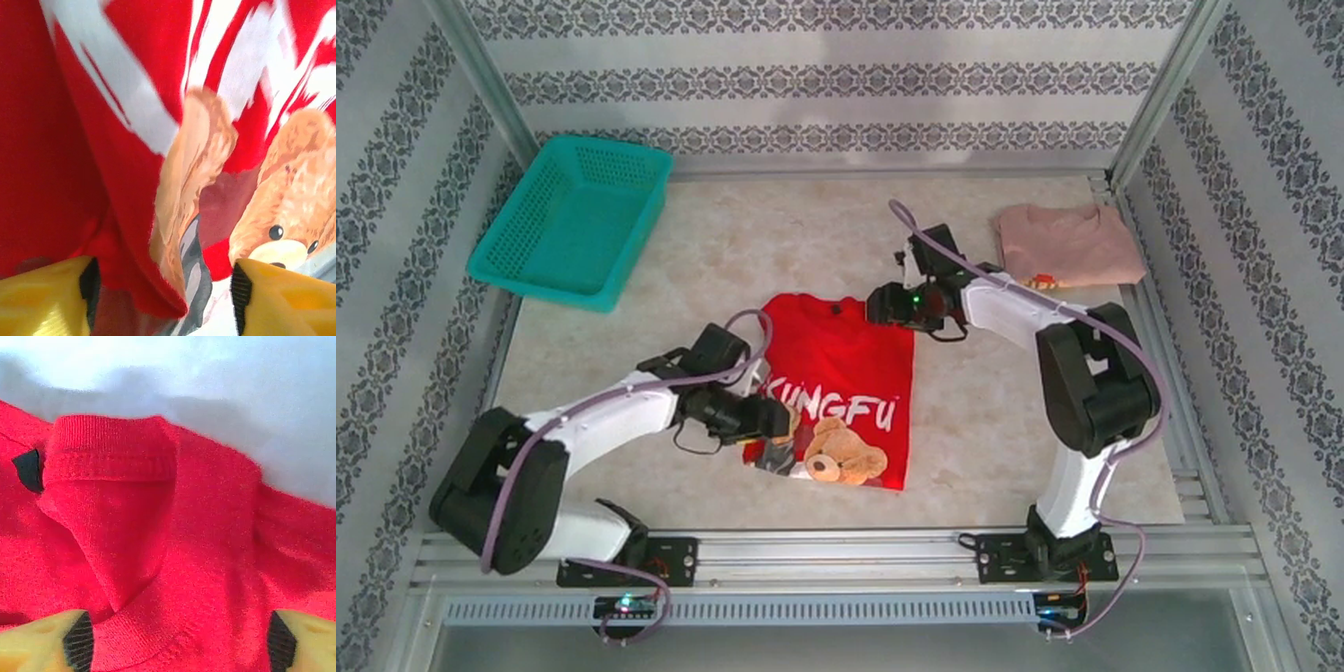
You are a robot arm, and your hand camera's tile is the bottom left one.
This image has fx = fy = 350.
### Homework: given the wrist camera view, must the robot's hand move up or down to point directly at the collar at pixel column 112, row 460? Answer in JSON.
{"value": "up"}

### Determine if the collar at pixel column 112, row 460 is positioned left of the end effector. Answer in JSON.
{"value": true}

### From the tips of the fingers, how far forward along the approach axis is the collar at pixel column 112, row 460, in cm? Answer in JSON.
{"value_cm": 4.9}

